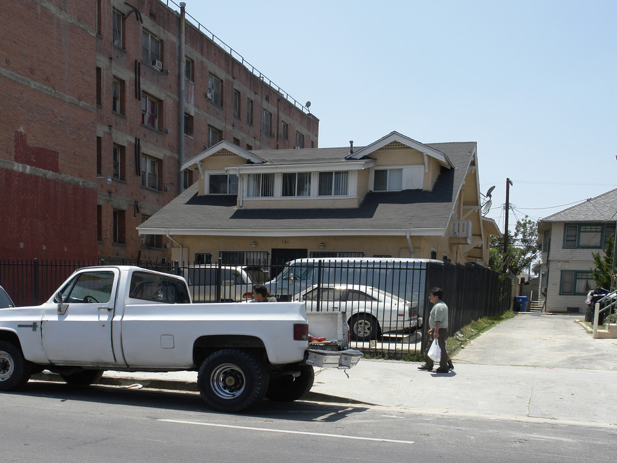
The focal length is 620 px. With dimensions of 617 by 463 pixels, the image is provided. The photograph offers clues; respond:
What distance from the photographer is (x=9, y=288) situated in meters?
21.8

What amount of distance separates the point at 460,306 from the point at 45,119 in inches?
655

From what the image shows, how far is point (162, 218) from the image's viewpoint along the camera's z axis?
24.4 metres

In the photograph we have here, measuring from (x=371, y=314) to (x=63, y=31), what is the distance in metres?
18.0

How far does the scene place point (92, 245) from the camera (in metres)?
25.8

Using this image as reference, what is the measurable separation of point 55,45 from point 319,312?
63.5 ft

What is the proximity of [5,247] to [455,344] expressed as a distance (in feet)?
51.9

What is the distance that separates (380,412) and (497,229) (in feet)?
82.7

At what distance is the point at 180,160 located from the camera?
3351 centimetres

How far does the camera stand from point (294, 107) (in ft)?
163

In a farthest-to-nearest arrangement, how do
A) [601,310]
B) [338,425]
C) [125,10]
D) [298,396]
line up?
[125,10] → [601,310] → [298,396] → [338,425]

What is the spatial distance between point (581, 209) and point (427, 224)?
944 inches

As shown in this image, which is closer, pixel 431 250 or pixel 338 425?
pixel 338 425

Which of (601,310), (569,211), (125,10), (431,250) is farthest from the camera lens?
(569,211)

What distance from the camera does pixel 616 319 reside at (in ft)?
57.3

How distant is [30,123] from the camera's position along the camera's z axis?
22401 millimetres

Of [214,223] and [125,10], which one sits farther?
[125,10]

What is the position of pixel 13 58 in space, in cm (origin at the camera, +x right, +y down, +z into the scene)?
(-1040, -610, 2159)

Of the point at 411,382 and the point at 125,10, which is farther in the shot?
the point at 125,10

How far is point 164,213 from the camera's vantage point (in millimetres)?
24988

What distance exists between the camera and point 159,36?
31.8 metres

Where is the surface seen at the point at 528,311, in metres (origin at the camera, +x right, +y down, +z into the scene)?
(16.00, 5.82, 45.06)

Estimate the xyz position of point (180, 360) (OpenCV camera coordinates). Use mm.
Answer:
(-1652, 1661, 7928)
